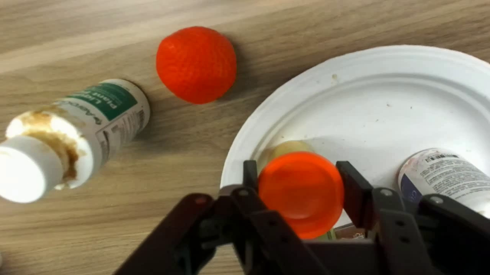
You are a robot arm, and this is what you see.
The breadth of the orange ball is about 4.3 cm.
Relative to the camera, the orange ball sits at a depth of 14.3 cm.
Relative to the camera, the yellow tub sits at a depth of 15.8 cm.
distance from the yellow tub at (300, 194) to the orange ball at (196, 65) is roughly 9.0 cm
